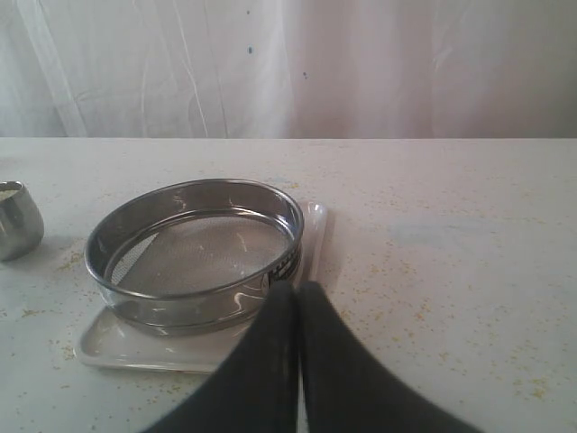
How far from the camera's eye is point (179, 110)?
90.1 cm

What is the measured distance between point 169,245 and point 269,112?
1.373ft

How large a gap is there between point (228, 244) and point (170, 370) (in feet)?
0.577

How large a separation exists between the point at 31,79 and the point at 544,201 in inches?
39.00

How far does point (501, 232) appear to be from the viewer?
463 millimetres

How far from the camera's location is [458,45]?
0.702 metres

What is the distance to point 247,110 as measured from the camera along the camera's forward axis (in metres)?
0.858

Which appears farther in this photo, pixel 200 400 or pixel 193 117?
pixel 193 117

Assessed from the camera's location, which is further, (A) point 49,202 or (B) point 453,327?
(A) point 49,202

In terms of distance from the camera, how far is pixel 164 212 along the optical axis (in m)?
0.517

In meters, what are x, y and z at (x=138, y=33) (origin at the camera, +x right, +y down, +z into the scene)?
(-0.281, -0.308, 0.844)

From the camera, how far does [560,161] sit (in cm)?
59.6

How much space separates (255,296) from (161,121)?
64.7 cm

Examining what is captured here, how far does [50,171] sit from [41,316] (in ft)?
1.359

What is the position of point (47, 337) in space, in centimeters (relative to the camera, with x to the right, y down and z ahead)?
(-21.2, 12.4, 39.6)

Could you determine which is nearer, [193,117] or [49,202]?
[49,202]

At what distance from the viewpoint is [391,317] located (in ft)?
1.212

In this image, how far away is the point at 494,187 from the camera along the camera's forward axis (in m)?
0.549

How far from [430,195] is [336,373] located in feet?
1.660

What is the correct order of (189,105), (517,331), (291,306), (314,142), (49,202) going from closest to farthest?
(291,306)
(517,331)
(49,202)
(314,142)
(189,105)

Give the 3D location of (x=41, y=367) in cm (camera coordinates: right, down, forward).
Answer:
(-20.0, 13.8, 36.4)

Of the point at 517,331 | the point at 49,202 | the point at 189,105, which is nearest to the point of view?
the point at 517,331

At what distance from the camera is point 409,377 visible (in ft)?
1.038
